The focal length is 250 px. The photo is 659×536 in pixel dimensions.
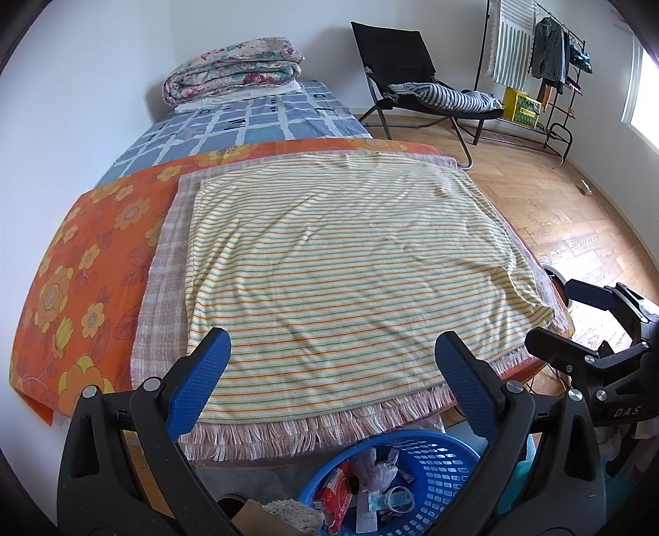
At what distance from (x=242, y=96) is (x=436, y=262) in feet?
4.143

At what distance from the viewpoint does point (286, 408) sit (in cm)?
21.9

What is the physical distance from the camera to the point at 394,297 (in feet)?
1.006

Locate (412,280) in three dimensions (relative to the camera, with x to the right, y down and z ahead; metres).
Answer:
(0.108, 0.027, 0.325)

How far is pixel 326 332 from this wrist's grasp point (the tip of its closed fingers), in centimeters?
15.2

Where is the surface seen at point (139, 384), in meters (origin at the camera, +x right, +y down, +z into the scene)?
(-0.228, 0.148, 0.211)

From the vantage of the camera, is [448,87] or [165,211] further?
[448,87]

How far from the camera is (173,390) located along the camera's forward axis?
0.202 feet

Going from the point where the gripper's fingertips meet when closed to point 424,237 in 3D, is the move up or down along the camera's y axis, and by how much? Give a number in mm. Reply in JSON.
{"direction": "up", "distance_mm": 70}

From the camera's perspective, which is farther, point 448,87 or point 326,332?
point 448,87

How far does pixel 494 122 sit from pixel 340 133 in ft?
6.985

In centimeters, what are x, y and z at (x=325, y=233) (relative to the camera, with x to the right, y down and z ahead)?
(-0.6, -3.9, 37.2)

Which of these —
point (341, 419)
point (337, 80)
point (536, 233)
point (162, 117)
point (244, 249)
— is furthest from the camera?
point (337, 80)

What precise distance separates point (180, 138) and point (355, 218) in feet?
2.626

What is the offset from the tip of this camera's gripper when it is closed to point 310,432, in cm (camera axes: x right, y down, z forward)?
(-2.0, 13.4, 7.8)

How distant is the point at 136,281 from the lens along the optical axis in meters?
0.315

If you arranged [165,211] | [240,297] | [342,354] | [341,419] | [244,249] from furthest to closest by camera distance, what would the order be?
[165,211] > [244,249] > [240,297] > [342,354] > [341,419]

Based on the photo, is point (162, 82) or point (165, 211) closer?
point (165, 211)

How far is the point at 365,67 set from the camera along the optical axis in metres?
1.194

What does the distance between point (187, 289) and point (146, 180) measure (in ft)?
1.469

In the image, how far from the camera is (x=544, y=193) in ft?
3.899

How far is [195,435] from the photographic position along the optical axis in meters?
0.190

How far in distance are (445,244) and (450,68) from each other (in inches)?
77.25

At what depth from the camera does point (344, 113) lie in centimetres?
85.1

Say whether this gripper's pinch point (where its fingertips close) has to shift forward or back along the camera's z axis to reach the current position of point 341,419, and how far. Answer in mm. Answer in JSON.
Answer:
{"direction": "forward", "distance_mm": 87}

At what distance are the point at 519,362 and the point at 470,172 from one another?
1.267m

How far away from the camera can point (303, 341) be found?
10.53 inches
